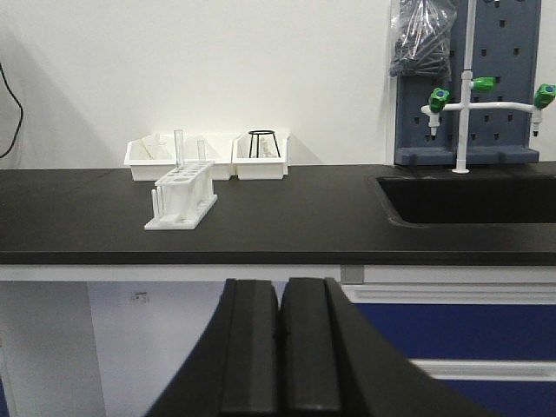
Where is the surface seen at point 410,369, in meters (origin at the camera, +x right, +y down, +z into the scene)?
(0.024, 0.032, 0.079)

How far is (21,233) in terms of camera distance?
0.861 m

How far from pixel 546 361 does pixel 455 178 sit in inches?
22.20

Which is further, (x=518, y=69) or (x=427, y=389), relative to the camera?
(x=518, y=69)

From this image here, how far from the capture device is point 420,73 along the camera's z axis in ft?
4.172

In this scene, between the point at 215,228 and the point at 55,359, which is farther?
the point at 55,359

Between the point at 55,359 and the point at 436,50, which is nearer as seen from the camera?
the point at 55,359

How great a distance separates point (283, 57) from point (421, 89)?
44.1 cm

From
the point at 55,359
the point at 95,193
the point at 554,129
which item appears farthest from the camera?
the point at 554,129

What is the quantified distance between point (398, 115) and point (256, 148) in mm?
461

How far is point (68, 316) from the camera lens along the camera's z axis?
3.644 ft

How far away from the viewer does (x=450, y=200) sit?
3.970ft

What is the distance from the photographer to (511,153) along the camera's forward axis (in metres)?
1.275

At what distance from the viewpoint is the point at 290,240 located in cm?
77.0

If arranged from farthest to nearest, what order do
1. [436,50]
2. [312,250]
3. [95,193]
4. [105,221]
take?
[436,50] > [95,193] > [105,221] > [312,250]

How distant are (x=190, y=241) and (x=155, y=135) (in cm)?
76.8

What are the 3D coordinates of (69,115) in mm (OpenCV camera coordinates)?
(-705, -268, 1478)

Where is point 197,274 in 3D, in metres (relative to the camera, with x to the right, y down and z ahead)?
(-0.138, 0.139, 0.751)

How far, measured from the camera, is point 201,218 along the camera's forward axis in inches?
35.49

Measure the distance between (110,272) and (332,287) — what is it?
2.388 feet

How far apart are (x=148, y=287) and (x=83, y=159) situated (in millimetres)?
584

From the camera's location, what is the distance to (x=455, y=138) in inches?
53.46

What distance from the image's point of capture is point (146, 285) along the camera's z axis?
1.198 metres
